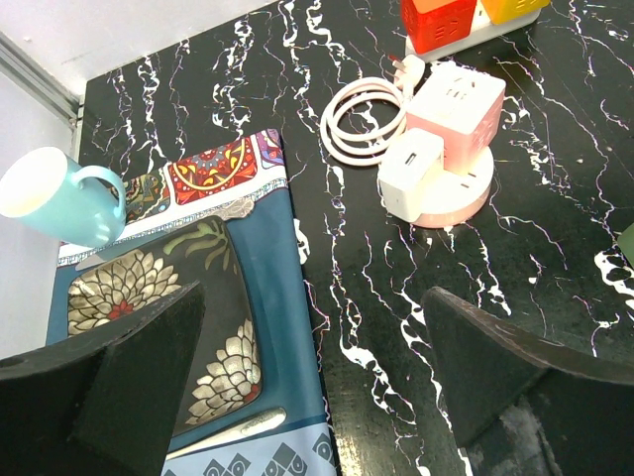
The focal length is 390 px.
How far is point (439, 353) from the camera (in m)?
0.131
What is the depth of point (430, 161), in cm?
29.3
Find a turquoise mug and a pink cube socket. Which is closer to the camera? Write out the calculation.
Turquoise mug: at (55, 195), depth ≈ 36.8 cm
Pink cube socket: at (457, 106), depth ≈ 30.3 cm
Comparison: 30.3 < 36.8
Closer to the camera: pink cube socket
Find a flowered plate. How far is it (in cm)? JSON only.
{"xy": [194, 253], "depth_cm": 40.1}
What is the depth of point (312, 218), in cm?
39.9
